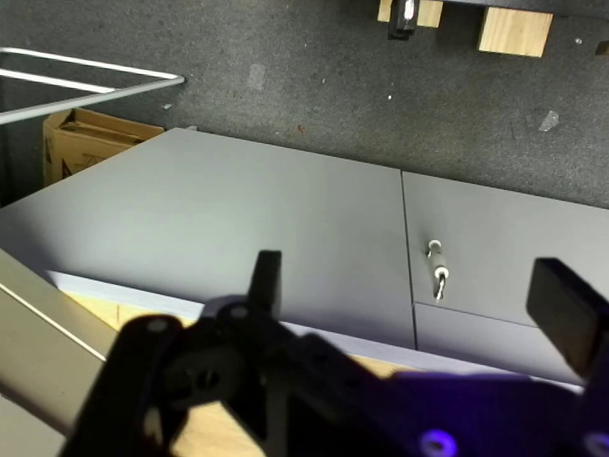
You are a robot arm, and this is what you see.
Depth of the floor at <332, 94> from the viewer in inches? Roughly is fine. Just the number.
51
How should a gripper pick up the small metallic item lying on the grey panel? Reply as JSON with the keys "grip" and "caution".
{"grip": "pinch it gently across its narrow middle", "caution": "approach slowly so the fingers don't hit or scratch the panel"}
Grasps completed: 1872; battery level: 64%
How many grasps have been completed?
1872 grasps
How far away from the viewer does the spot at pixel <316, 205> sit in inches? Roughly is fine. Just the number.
32
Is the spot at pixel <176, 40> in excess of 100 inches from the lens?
no
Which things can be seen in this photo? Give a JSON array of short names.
["grey panels", "small metallic item", "dark grey floor", "cardboard box", "white metal bars", "light wood pieces", "black gripper"]
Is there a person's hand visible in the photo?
No, none is visible.
